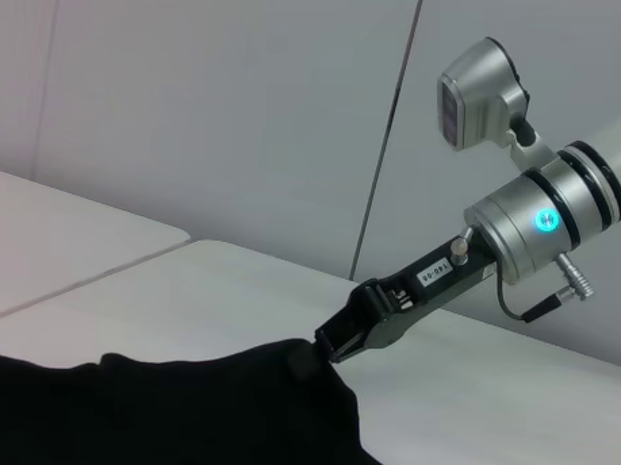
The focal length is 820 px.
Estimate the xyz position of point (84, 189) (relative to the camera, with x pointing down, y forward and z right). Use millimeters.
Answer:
(-47, 933, -251)

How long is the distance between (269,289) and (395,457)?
28.1cm

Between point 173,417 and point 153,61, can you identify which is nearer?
point 173,417

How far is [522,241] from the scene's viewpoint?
48.6cm

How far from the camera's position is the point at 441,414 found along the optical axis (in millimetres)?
583

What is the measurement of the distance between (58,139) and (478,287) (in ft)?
1.589

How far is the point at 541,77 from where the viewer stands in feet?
2.557

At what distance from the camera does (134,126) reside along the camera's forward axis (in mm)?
901

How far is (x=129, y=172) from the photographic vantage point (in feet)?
3.002

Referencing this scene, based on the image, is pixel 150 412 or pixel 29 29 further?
pixel 29 29

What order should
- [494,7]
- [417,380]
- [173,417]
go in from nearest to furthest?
1. [173,417]
2. [417,380]
3. [494,7]

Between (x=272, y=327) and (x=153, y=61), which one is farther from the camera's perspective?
(x=153, y=61)

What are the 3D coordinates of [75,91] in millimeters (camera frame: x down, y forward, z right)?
(-153, 910, -254)

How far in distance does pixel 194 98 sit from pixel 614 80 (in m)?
0.421

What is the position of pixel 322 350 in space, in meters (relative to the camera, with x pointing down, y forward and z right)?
(0.076, 0.528, 0.008)

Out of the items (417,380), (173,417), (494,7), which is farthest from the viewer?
(494,7)

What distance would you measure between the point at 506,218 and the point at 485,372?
23.0 centimetres

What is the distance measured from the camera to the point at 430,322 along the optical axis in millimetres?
770

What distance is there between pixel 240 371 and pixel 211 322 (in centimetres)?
14.3

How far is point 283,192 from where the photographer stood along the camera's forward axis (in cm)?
87.2

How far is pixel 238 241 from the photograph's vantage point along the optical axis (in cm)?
89.7

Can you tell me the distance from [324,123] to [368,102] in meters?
0.052

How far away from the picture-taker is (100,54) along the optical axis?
2.929 feet
